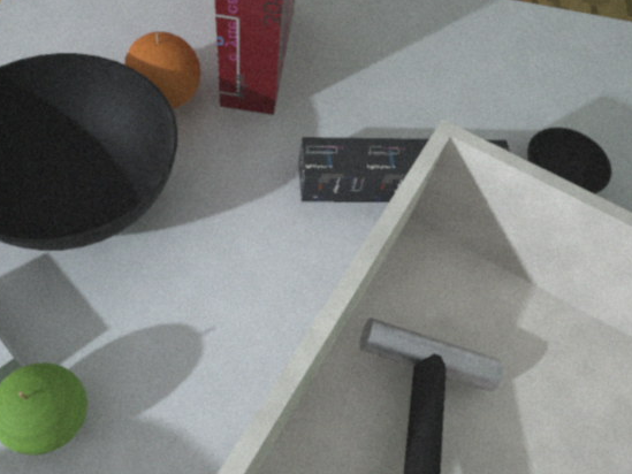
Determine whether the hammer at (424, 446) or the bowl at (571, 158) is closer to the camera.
The hammer.
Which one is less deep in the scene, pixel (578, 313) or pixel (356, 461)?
Pixel (356, 461).
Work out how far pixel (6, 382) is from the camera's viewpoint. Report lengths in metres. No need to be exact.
0.36 metres.
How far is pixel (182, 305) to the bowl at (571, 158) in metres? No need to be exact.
0.42 metres.
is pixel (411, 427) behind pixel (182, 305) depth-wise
No.
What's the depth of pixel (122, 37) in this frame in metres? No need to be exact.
0.61 metres.
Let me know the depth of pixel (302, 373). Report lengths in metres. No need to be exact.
0.32 metres.
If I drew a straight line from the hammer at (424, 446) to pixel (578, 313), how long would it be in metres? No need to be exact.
0.21 metres.
